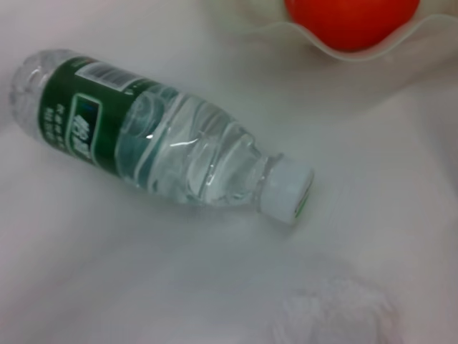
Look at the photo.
Camera distance of the bottle?
0.224 m.
how long is the bottle
0.177 m.
Looking at the picture, what's the actual width of the bottle?
0.056 m.
